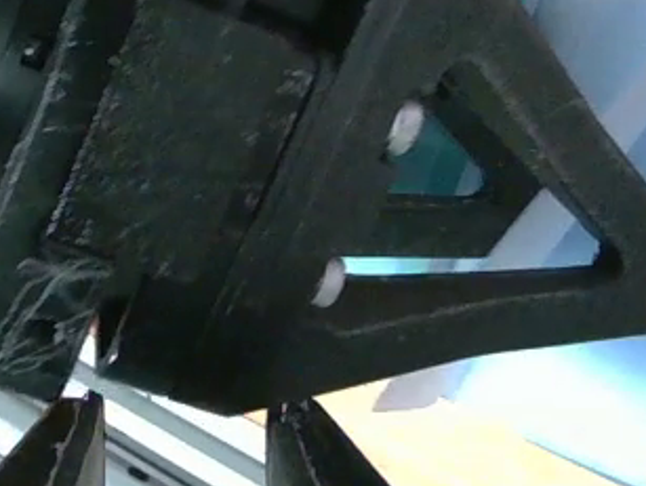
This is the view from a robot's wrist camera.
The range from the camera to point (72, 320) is 8.0 centimetres.
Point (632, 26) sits 16.7 centimetres from the camera.
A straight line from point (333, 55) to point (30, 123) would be 3.2 centimetres long.
